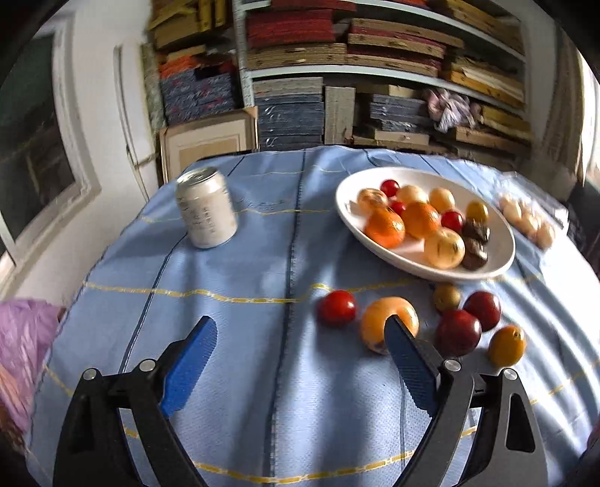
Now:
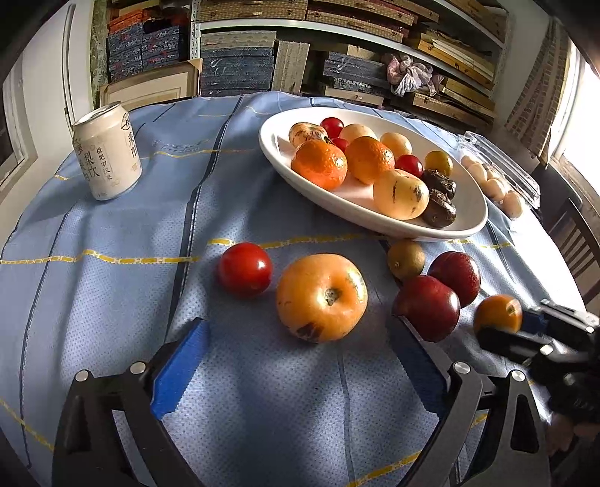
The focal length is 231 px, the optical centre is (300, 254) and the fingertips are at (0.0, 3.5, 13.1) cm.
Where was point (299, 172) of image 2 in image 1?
[369, 236]
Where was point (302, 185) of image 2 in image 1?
[372, 246]
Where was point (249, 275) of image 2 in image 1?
[343, 312]
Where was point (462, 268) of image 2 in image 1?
[487, 303]
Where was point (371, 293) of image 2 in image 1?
[421, 322]
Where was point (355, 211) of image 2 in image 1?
[411, 266]
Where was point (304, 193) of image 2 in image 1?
[374, 251]
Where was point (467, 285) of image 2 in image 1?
[489, 316]
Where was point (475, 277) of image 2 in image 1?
[496, 310]
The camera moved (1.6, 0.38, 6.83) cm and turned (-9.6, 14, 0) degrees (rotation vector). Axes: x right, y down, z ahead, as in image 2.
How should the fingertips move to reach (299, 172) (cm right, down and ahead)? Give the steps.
Match in image 1: (369, 236)
Lens distortion: too large to triangulate
Depth by eye ≈ 16.5 cm
Right of the camera ≈ -0.1 cm
Down from the camera ≈ -6.2 cm
Offset = (right, down, depth) - fingertips = (-0.1, -6.2, 16.5) - (0.0, 3.5, 13.1) = (-0.1, -9.7, 3.4) cm
Is that point where the fingertips would close? no
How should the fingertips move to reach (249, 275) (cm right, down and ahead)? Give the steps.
Match in image 1: (343, 312)
Lens distortion: small
Corrected for the turn = (343, 312) rotated by (9.6, -14, 0) degrees = (286, 271)
Disparity in x = 286 - 249 = 37 px
Pixels from centre = 286 - 300 = -14 px
Depth = (focal length × move right - pixels from centre × move ahead) / disparity = (231 × 1.6 - (-14) × 6.83) / 37 = (369.6 - (-95.62)) / 37 = 465.22 / 37 = 12.6 cm
Right of the camera = (x - centre x) × depth / focal length = (249 - 300) × 12.6 / 231 = -2.8 cm
Down from the camera = (y - centre y) × depth / focal length = (275 - 254) × 12.6 / 231 = 1.1 cm
Offset = (right, down, depth) - fingertips = (-2.8, 1.1, 12.6) - (0.0, 3.5, 13.1) = (-2.8, -2.4, -0.5) cm
Is that point where the fingertips would close? no
